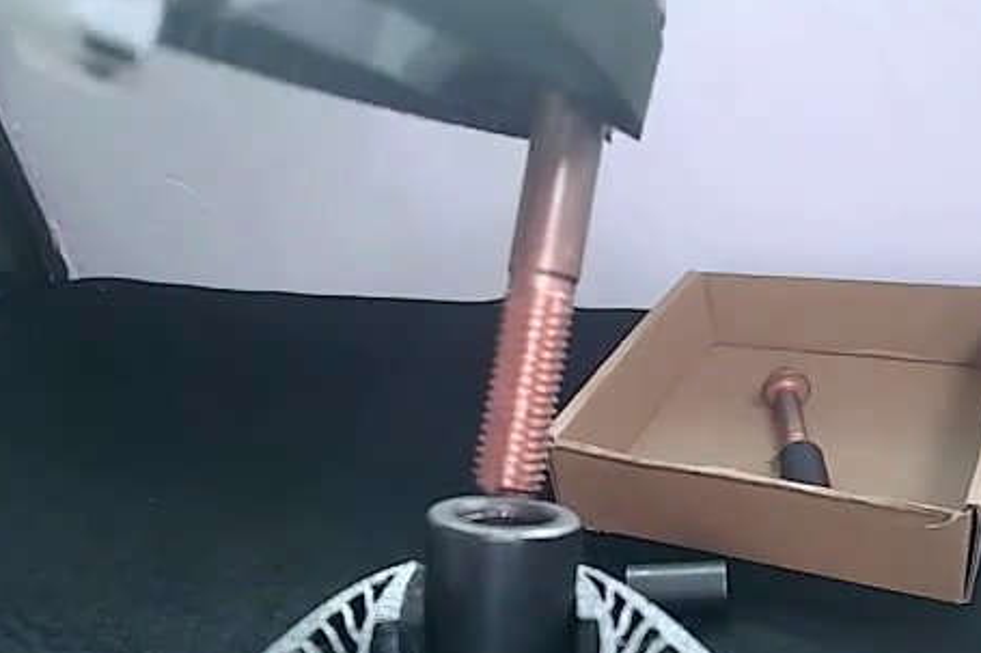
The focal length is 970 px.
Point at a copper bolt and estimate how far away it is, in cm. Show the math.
Location: (540, 294)
Opposite edges: (505, 491), (573, 109)
Size in the image = sqrt((573 - 505)^2 + (491 - 109)^2) = 388 px
Real size: about 4.7 cm
Depth = focal length * real size / size in the image = 970 * 4.7 / 388 = 11.8 cm
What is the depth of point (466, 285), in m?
0.586
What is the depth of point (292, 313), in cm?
61.2
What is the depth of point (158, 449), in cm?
49.7
